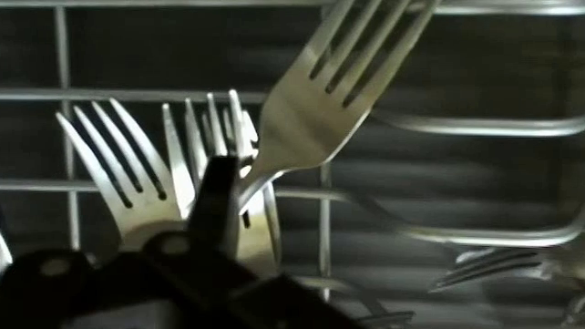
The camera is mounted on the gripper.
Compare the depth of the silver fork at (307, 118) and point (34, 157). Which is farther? point (34, 157)
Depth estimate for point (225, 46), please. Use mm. 219
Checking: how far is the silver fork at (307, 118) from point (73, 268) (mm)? 101
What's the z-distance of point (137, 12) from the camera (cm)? 21.8
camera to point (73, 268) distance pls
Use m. 0.108
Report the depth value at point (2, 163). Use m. 0.235
